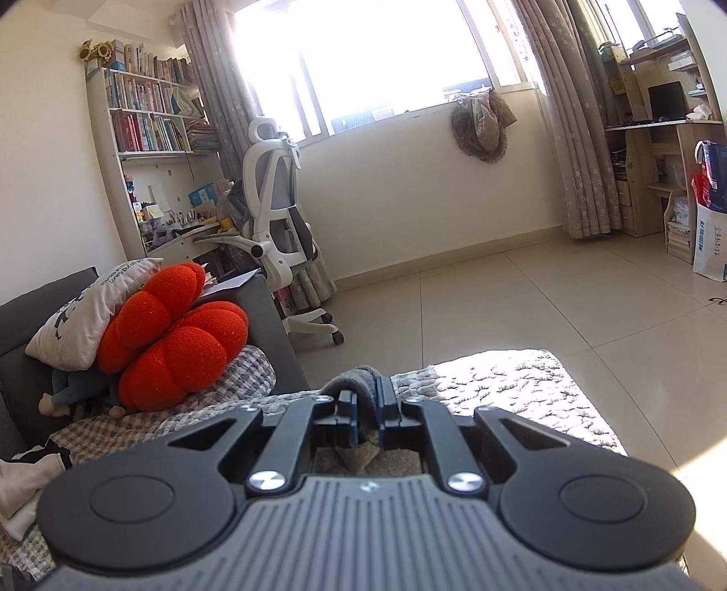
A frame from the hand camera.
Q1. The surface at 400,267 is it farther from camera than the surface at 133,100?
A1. Yes.

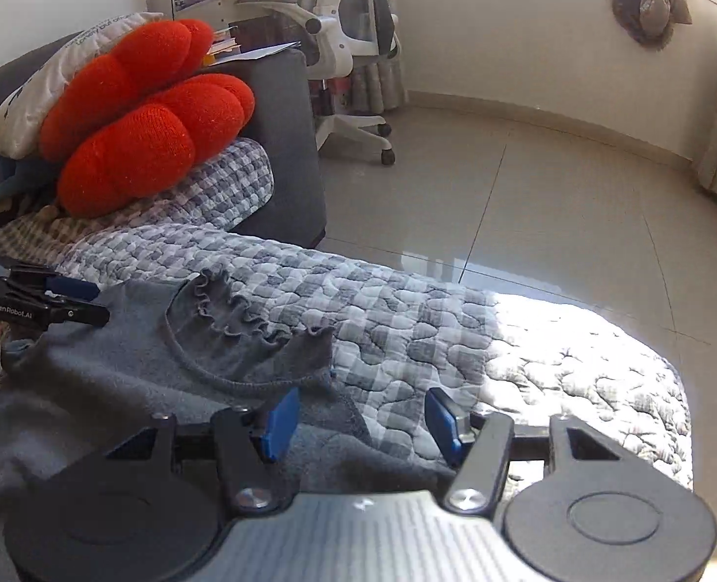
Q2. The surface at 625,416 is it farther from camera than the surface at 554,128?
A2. No.

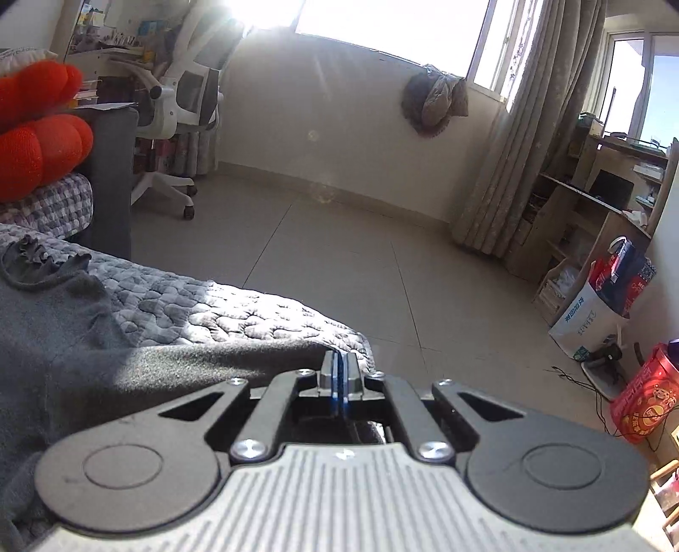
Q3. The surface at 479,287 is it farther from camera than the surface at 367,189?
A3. No.

